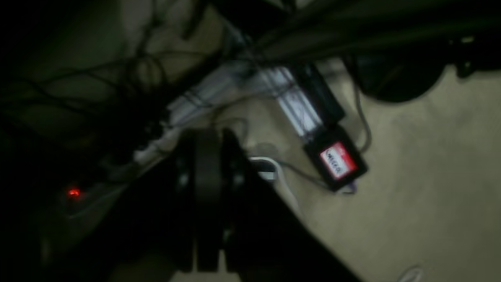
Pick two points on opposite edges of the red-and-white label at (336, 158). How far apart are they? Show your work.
Real size: about 7.2 cm
Edges: (329, 147), (347, 174)
Size in the image = sqrt((347 - 329)^2 + (174 - 147)^2) = 32 px
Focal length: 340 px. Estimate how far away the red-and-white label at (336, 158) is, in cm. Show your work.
Depth = focal length * real size / size in the image = 340 * 7.2 / 32 = 76.5 cm
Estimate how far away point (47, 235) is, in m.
0.84
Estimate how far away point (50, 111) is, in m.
0.77
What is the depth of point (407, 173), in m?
0.84
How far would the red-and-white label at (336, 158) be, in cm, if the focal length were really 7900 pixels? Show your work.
Depth = focal length * real size / size in the image = 7900 * 7.2 / 32 = 1777.5 cm
